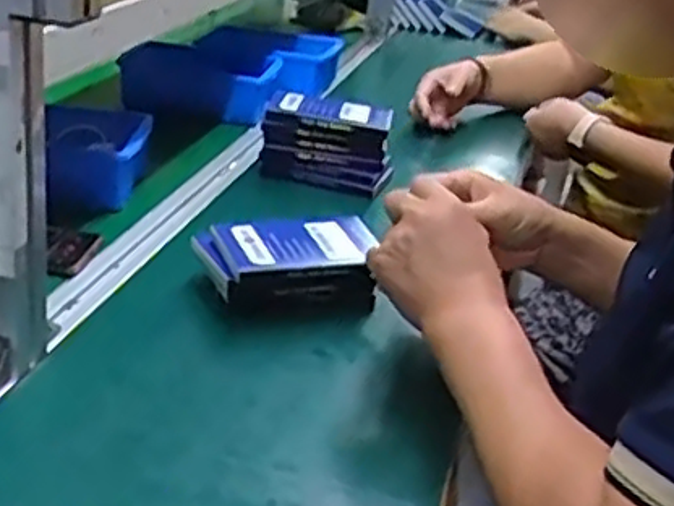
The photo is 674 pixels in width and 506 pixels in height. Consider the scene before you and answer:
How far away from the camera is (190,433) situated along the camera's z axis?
0.593 m

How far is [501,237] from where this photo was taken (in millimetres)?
747

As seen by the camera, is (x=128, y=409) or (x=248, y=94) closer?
(x=128, y=409)

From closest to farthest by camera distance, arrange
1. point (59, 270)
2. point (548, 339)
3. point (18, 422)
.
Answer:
point (18, 422) < point (59, 270) < point (548, 339)

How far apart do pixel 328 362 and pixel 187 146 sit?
1.951 feet

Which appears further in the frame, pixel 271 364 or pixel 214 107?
pixel 214 107

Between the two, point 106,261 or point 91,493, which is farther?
point 106,261

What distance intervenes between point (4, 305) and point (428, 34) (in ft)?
4.281

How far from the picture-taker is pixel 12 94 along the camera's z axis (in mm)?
542

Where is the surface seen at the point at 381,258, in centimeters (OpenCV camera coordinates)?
(3.0, 0.4, 62.6)

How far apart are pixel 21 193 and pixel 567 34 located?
0.356 meters

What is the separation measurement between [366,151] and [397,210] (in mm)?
356

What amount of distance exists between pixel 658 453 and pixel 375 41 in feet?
4.652

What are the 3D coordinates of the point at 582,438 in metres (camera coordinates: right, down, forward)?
(0.136, 0.103, 0.524)

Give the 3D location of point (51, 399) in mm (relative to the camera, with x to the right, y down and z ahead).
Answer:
(-194, 100, 616)

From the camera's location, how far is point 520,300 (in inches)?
48.04

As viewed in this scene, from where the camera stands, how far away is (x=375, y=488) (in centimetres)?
57.0

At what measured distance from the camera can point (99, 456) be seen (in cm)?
56.9

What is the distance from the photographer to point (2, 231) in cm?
57.7

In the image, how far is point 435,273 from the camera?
1.963 ft

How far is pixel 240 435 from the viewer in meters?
0.601

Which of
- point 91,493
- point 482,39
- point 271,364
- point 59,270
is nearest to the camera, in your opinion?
point 91,493

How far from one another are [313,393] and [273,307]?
0.304ft
